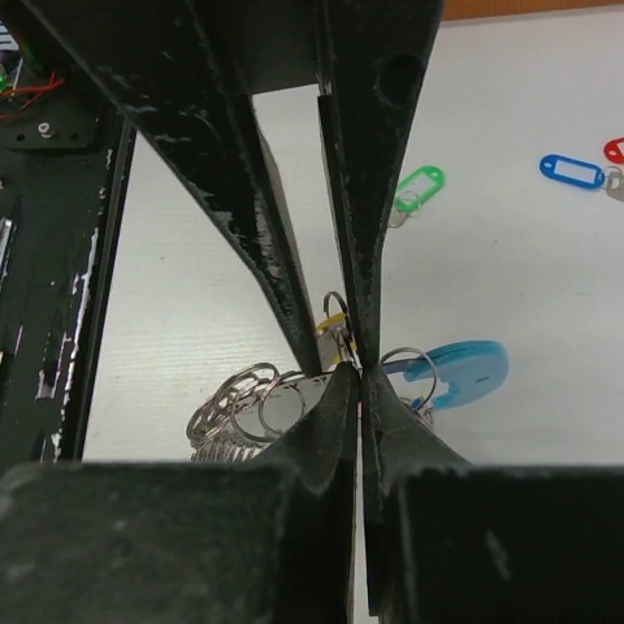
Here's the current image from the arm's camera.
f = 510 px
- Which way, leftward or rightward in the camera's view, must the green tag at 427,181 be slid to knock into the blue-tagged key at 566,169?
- rightward
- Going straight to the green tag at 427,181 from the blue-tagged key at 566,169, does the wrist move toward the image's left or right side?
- left
